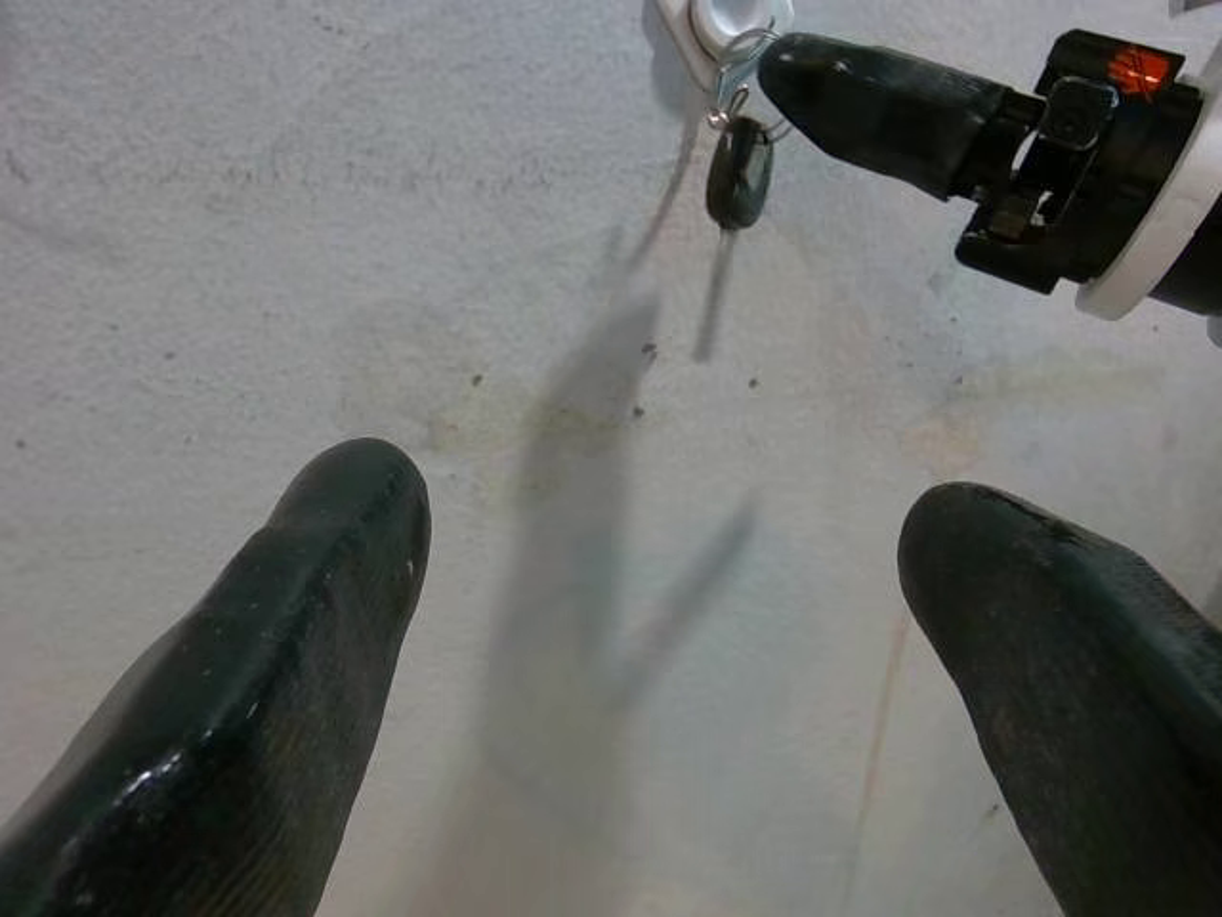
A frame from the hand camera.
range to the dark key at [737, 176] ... 25.9 centimeters.
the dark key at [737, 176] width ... 2.1 centimeters.
